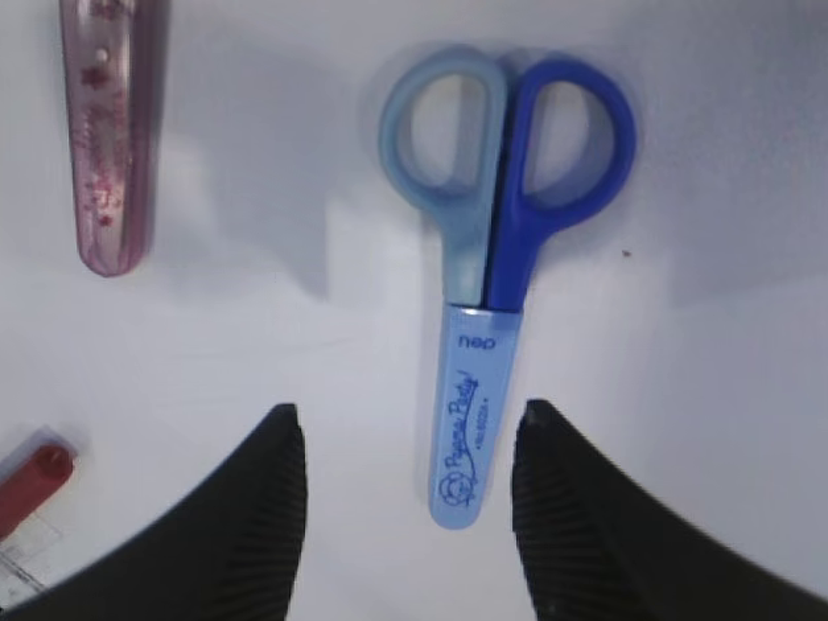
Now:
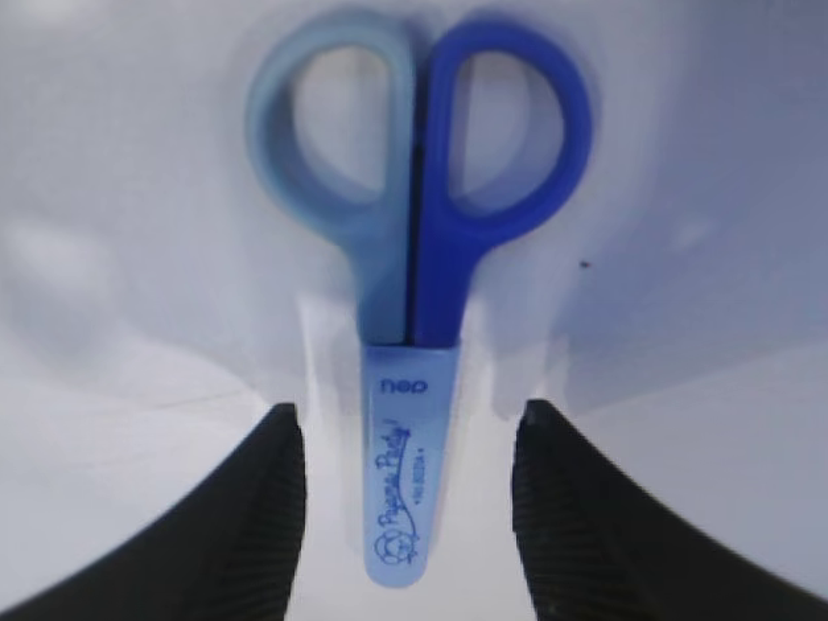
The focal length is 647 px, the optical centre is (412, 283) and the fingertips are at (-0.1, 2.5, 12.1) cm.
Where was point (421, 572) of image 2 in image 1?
[475, 517]
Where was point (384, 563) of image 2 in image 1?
[446, 503]
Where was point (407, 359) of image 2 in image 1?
[481, 320]
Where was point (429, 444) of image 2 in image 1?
[493, 395]
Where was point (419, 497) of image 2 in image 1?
[480, 443]
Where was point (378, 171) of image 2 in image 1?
[472, 170]
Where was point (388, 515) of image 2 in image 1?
[454, 458]
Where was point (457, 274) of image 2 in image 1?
[524, 254]
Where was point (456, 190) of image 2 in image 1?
[529, 188]
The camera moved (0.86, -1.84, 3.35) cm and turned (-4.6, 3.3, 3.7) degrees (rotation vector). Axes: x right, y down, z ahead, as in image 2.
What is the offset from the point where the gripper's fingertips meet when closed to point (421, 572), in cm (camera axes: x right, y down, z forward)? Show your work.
Same point in image 1: (475, 517)
Lens distortion: small
Corrected for the turn = (475, 517) rotated by (4.6, -3.3, -3.7) degrees = (449, 456)
Disparity in y = 456 − 572 = -116 px
Pixels from centre = 456 − 283 = 173 px
Depth = (focal length × move down − pixels from centre × move ahead) / disparity = (647 × (-1.84) − 173 × 3.35) / (-116) = (-1190.48 − 579.55) / (-116) = -1770.03 / (-116) = 15.3 cm
Right of the camera = (x − centre x) × depth / focal length = (421 − 412) × 15.3 / 647 = 0.2 cm
Down from the camera = (y − centre y) × depth / focal length = (572 − 283) × 15.3 / 647 = 6.8 cm
From the fingertips = (right, down, depth) − fingertips = (0.2, 6.8, 15.3) − (-0.1, 2.5, 12.1) = (0.3, 4.3, 3.2) cm
Is that point where the fingertips would close? no
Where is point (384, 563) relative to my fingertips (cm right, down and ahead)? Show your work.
Same point in image 1: (446, 503)
Lens distortion: small
Corrected for the turn = (446, 503) rotated by (4.6, -3.3, -3.7) degrees = (420, 445)
Disparity in y = 445 − 563 = -118 px
Pixels from centre = 445 − 283 = 162 px
Depth = (focal length × move down − pixels from centre × move ahead) / disparity = (647 × (-1.84) − 162 × 3.35) / (-118) = (-1190.48 − 542.7) / (-118) = -1733.18 / (-118) = 14.7 cm
Right of the camera = (x − centre x) × depth / focal length = (384 − 412) × 14.7 / 647 = -0.6 cm
Down from the camera = (y − centre y) × depth / focal length = (563 − 283) × 14.7 / 647 = 6.4 cm
From the fingertips = (right, down, depth) − fingertips = (-0.6, 6.4, 14.7) − (-0.1, 2.5, 12.1) = (-0.5, 3.9, 2.6) cm
Is that point where the fingertips would close? no
